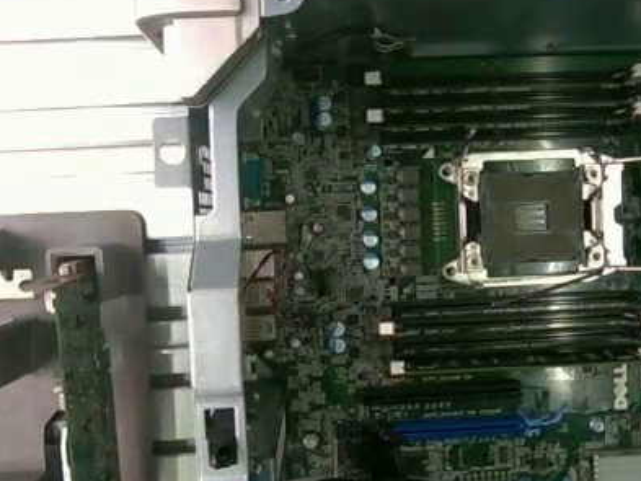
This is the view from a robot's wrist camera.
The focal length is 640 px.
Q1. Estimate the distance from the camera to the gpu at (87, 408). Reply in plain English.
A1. Close to 0.315 m.

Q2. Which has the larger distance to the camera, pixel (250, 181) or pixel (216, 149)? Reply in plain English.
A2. Probably pixel (250, 181).

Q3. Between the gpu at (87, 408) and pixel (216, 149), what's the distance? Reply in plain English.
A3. Roughly 0.166 m.

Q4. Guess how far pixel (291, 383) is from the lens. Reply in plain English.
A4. The camera is 0.362 m from pixel (291, 383).

